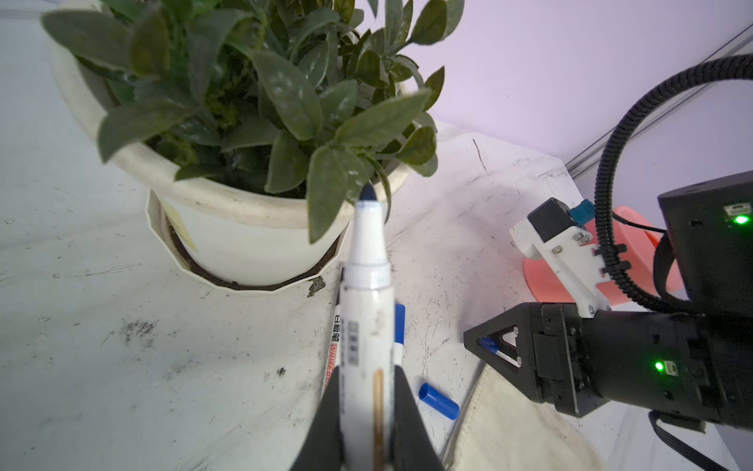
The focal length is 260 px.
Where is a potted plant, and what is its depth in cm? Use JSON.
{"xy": [241, 102], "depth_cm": 10.0}
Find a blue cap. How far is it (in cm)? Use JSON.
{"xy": [430, 395], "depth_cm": 22.6}
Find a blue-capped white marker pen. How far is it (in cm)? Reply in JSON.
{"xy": [372, 318], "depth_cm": 6.2}
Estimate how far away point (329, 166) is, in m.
0.072
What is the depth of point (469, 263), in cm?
33.4
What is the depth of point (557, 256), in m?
0.223
